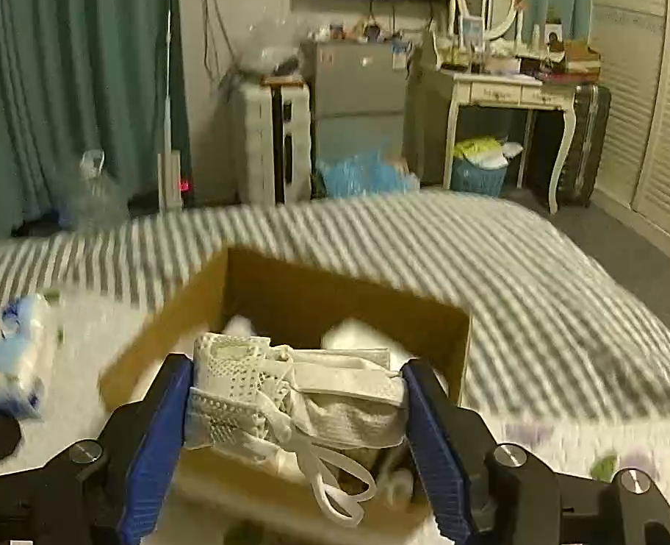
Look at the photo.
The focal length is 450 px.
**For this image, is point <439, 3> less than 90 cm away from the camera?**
no

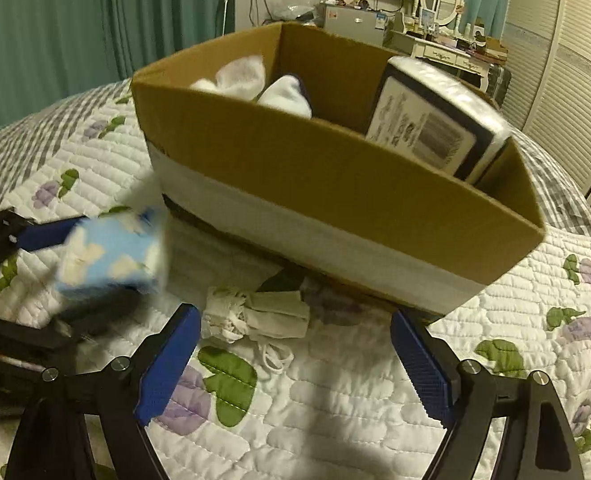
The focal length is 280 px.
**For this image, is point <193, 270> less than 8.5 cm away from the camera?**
no

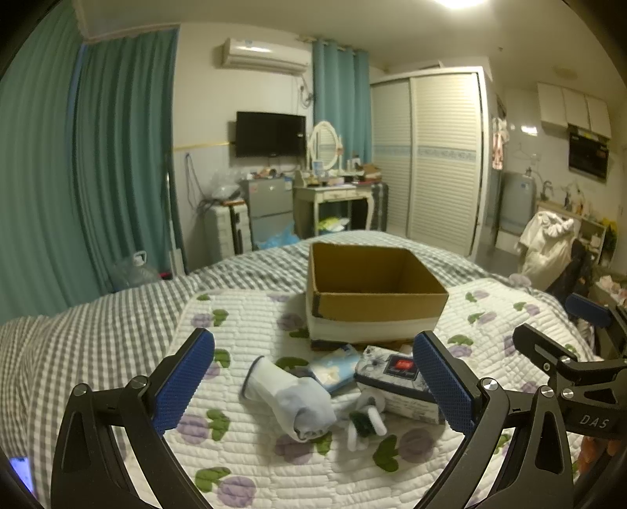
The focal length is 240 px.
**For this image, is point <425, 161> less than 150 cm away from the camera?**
no

